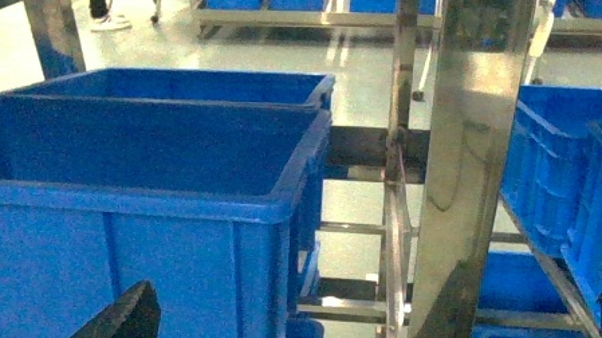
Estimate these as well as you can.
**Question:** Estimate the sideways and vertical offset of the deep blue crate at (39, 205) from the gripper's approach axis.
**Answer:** The gripper should go 23 cm left and 15 cm down.

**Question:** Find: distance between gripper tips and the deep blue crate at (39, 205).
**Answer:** It measures 38 cm.

